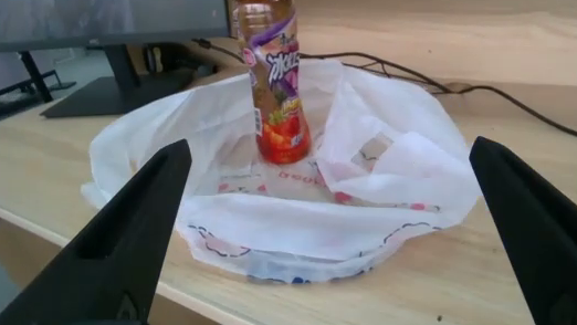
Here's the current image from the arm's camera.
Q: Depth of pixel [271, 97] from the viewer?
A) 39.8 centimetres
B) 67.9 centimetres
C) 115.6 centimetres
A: A
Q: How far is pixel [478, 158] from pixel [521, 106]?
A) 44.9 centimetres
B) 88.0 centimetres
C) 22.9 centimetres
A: A
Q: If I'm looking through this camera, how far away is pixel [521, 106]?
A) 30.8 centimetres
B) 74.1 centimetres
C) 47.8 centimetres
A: C
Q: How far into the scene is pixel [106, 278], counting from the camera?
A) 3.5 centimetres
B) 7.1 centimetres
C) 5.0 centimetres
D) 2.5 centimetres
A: B
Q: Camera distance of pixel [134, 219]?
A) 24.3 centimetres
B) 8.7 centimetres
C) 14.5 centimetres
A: B
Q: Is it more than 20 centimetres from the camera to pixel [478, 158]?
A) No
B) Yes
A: A
